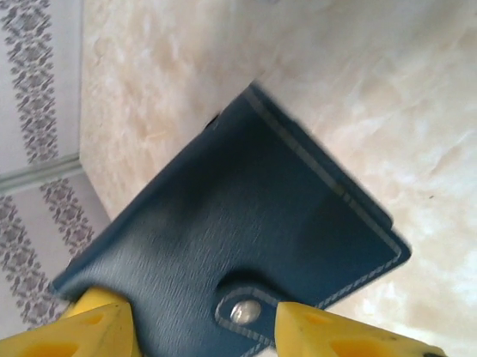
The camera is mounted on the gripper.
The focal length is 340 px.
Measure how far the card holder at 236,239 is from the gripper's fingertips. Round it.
1 in
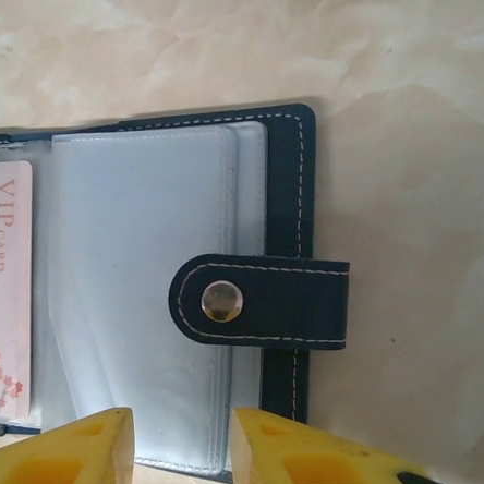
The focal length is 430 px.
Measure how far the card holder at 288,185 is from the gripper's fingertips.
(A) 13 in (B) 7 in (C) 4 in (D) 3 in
(D)
